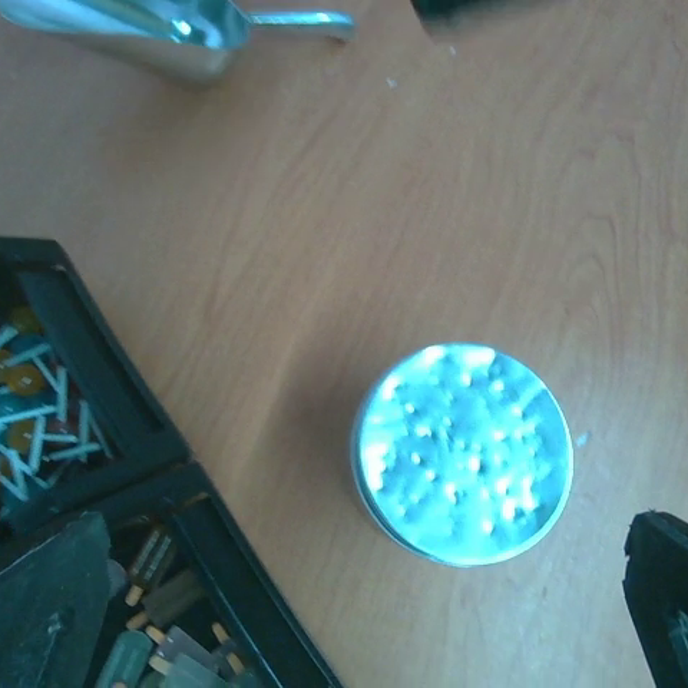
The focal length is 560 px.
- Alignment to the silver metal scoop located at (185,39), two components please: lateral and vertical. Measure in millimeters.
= left 92 and up 94
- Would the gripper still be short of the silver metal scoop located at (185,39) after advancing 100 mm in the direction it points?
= Yep
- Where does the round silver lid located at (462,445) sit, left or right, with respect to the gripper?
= right
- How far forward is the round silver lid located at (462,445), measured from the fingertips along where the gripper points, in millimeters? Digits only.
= 105
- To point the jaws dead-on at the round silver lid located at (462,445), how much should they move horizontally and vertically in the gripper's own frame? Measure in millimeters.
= right 36 and down 51
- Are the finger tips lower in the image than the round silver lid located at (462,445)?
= Yep
